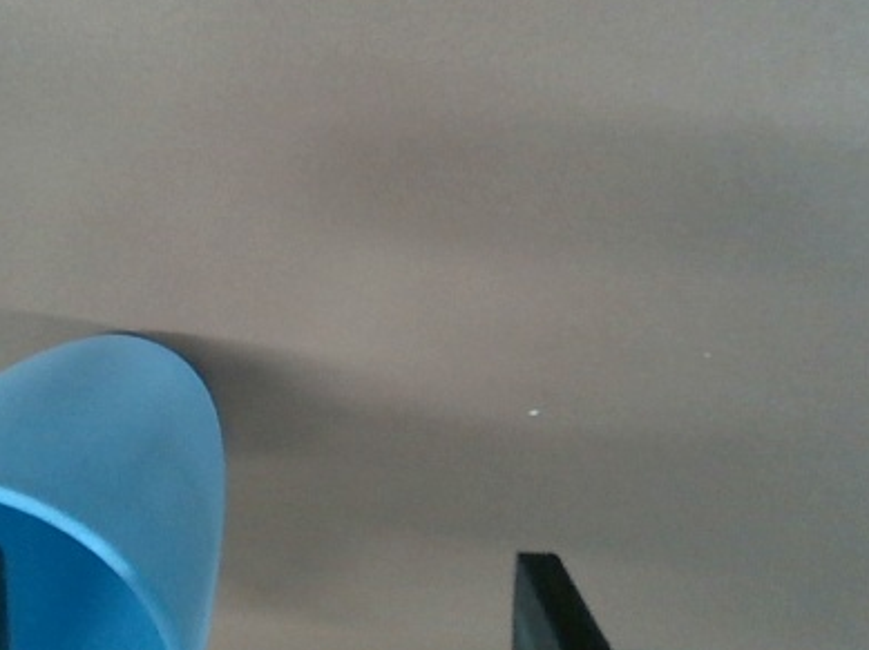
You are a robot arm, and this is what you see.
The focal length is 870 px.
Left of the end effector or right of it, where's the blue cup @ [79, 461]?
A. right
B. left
B. left
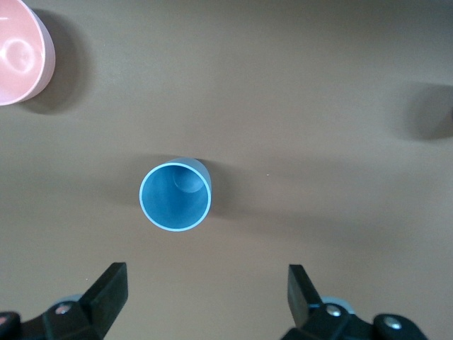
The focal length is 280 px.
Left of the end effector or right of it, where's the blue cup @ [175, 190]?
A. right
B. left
B. left
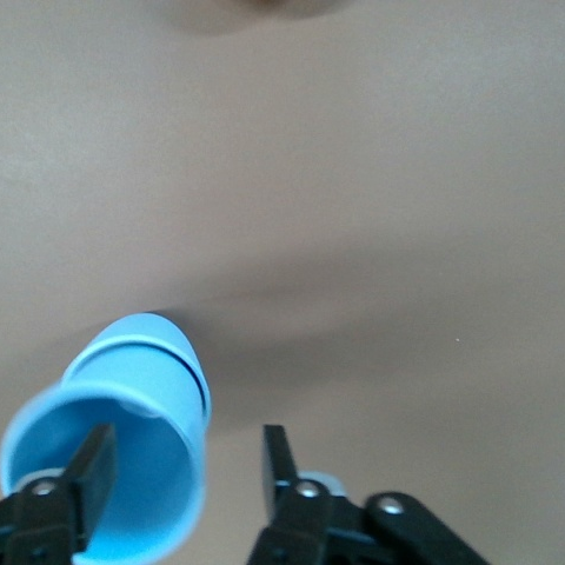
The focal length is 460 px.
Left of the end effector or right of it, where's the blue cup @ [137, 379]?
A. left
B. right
A. left
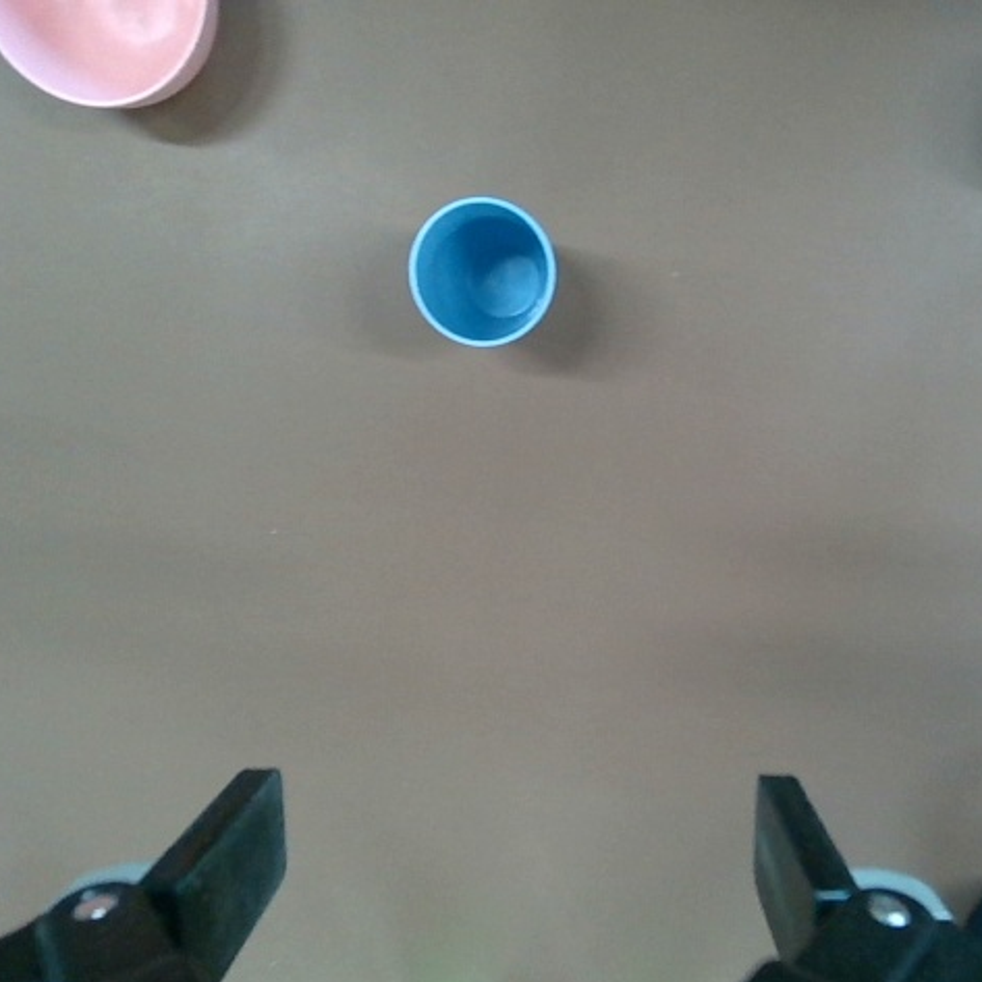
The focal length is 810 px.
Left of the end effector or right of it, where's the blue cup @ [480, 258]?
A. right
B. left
B. left
